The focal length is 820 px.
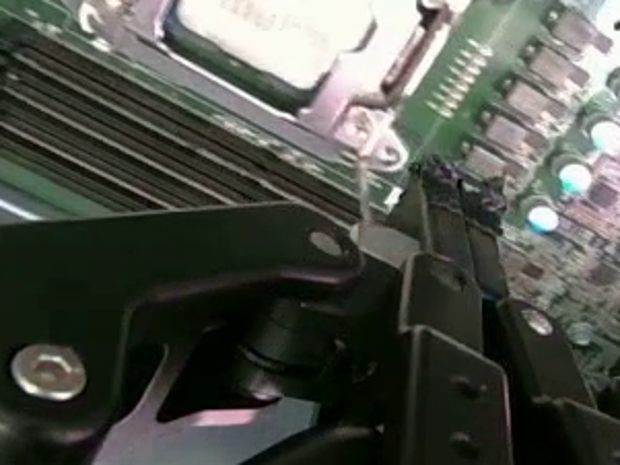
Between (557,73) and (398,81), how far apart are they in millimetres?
40

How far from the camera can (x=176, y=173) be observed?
0.765 ft

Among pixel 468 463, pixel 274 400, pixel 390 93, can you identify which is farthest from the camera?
pixel 390 93

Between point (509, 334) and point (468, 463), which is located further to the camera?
point (509, 334)

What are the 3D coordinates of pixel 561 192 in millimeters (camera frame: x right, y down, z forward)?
(71, -11, 226)

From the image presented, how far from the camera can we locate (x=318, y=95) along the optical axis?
213mm

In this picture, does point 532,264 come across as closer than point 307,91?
No

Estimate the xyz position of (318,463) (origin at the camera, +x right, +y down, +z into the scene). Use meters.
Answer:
(0.001, 0.023, 0.080)

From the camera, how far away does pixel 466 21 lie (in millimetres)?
208

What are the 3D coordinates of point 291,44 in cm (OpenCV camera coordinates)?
(-0.4, -4.7, 20.7)

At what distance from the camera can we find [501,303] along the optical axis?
0.401 ft

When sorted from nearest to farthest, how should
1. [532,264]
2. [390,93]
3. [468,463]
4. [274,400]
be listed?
[468,463] → [274,400] → [390,93] → [532,264]

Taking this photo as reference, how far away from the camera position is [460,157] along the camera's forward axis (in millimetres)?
225

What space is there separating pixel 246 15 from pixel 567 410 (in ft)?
0.46

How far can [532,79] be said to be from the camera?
0.21 metres

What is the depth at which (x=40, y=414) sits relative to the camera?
0.07 m

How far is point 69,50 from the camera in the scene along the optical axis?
219 mm

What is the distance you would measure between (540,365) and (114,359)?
0.06m

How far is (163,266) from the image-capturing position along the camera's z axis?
92 millimetres

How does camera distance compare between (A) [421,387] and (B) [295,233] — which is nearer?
(A) [421,387]

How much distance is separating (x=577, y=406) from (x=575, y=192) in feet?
0.46

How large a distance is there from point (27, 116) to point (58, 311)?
0.16m

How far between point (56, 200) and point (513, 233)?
13.2cm
